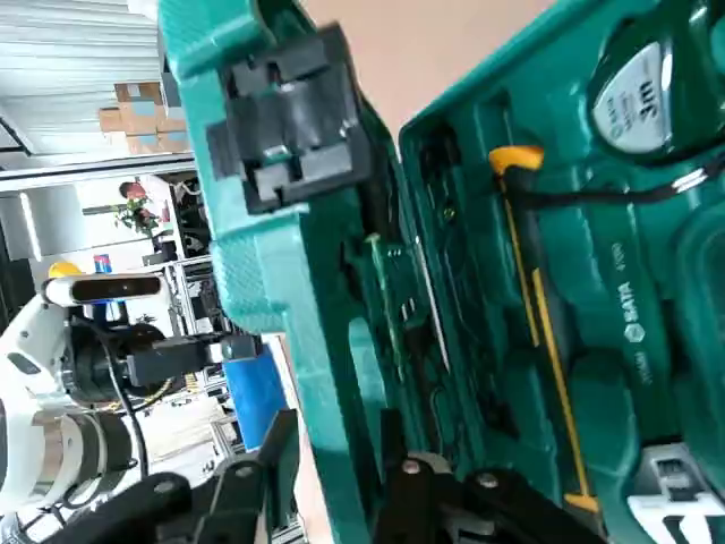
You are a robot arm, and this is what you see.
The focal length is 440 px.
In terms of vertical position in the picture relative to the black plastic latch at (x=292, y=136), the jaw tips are further down.
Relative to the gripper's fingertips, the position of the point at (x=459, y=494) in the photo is lower.
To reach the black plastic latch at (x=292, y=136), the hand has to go left.
